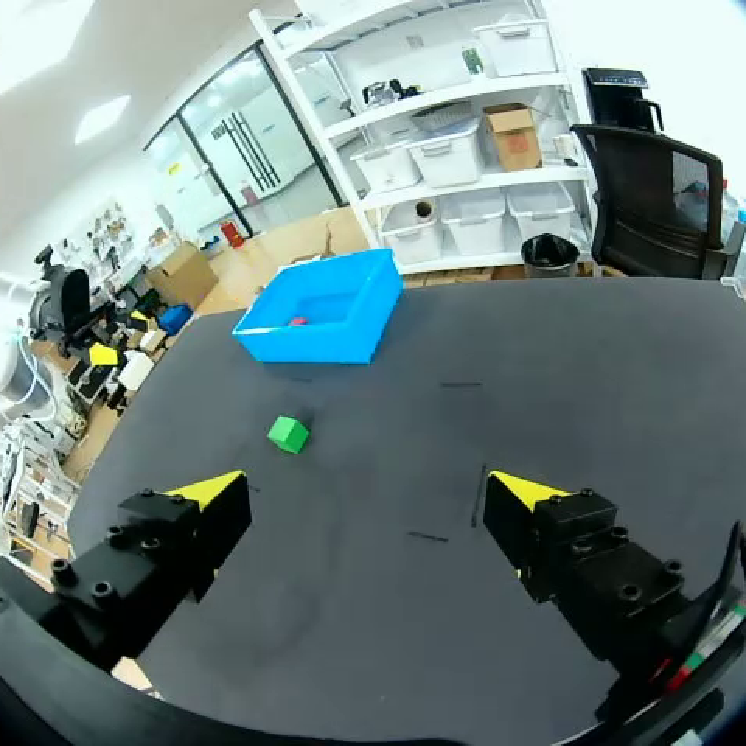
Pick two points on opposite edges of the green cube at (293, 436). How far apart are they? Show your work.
Physical span: about 4.5 cm
Edges: (272, 423), (305, 444)
Span in the image = sqrt((305 - 272)^2 + (444 - 423)^2) = 39 px
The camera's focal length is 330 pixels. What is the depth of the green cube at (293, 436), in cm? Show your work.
Distance from the camera = focal length * physical span / span in the image = 330 * 4.5 / 39 = 38.1 cm
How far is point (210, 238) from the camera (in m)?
4.08
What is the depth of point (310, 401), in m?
0.41
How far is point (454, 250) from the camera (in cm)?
156.1
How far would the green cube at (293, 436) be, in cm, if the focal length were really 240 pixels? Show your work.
Distance from the camera = focal length * physical span / span in the image = 240 * 4.5 / 39 = 27.7 cm
